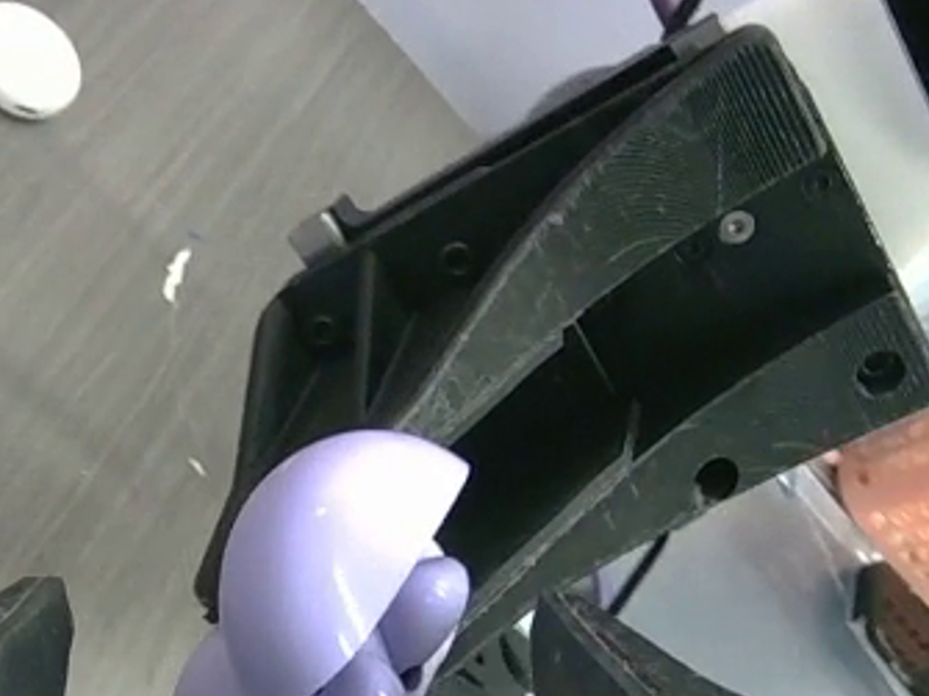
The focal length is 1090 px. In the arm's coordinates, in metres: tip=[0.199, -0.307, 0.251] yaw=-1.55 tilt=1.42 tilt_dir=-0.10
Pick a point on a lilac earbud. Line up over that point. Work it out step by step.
Lilac earbud: at (345, 600)
Spot straight below the gripper: (295, 600)
Gap right in the picture ≈ -0.012 m, after correcting for the viewing angle (in raw pixels, the point is right of the landing spot)
Gap up in the picture ≈ -0.011 m
Picture right, in the arm's axes = (cos(yaw), sin(yaw)) = (cos(-1.55), sin(-1.55)) = (0.021, -1.000)
Picture up, in the arm's axes = (-sin(yaw), cos(yaw)) = (1.000, 0.021)
Move = gap right * picture right + gap up * picture up = -0.012 * (0.021, -1.000) + (-0.011) * (1.000, 0.021) = (-0.011, 0.012) m
Target = tip + move = (0.199, -0.307) + (-0.011, 0.012) = (0.188, -0.295) m
Distance to move = sqrt((-0.011)^2 + 0.012^2) = 0.016 m
Lined up before moving (within 0.02 m)? 0.016 < 0.02, so yes
